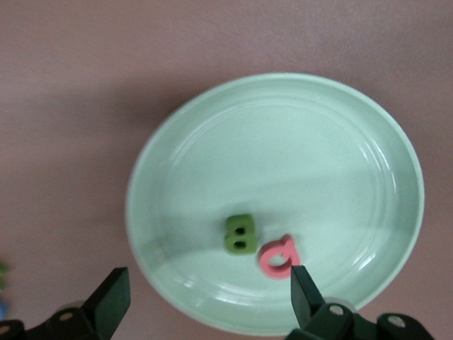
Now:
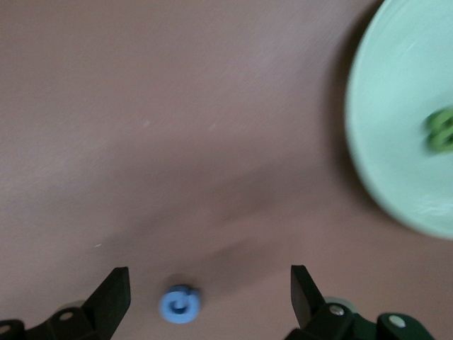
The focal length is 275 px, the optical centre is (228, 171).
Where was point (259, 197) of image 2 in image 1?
[69, 243]
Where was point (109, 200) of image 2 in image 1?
out of view
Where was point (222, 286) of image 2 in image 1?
[32, 305]
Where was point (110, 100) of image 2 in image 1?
out of view
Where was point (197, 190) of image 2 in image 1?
[9, 222]
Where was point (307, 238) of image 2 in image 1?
hidden
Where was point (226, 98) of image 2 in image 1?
[41, 149]
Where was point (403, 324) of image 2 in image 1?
on the gripper
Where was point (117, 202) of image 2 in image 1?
out of view
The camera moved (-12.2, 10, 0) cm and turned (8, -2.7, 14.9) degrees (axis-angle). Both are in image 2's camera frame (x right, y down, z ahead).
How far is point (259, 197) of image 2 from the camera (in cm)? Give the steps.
In image 1: (69, 243)
Lens distortion: small
Corrected for the turn = (69, 243) rotated by (-8, 2.7, -14.9) degrees = (107, 322)
Disparity in x = 107 − 259 = -152 px
Pixels from centre = 107 − 228 = -121 px
Depth = (focal length × move right − pixels from centre × move ahead) / disparity = (275 × (-12.2) − (-121) × 0) / (-152) = (-3355 − 0) / (-152) = -3355 / (-152) = 22.1 cm
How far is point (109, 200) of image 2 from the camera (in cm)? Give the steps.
In image 1: out of view, so can't triangulate
Depth ≈ 21.8 cm
